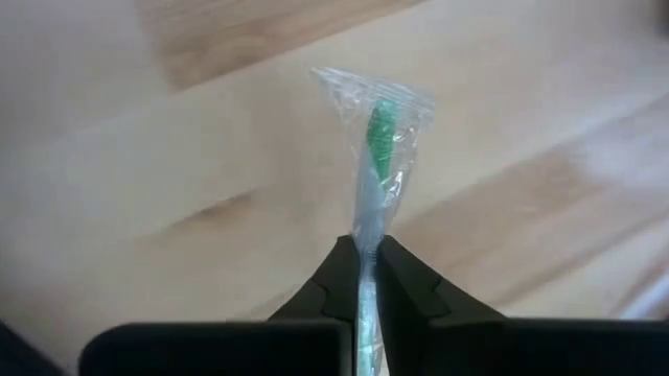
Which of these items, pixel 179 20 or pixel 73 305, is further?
pixel 73 305

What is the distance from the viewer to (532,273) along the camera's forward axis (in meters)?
0.215

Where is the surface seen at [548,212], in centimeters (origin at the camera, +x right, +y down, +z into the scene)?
(12.3, 1.2, 19.5)

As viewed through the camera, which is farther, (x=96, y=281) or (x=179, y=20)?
(x=96, y=281)

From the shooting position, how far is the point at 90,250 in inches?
4.90

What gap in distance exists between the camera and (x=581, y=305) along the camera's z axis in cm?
25.3

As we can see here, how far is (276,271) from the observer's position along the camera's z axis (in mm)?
154

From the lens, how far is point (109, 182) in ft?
0.383

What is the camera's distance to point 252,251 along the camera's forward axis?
14.6 cm

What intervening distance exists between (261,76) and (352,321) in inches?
3.60

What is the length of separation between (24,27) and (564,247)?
275 millimetres

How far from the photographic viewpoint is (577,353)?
0.117 ft

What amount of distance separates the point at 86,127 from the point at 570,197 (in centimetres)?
23.6

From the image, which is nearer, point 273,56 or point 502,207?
point 273,56

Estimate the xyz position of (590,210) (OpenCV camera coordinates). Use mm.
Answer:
(156, 12, 206)

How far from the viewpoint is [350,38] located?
121 mm

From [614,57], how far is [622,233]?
0.130 m
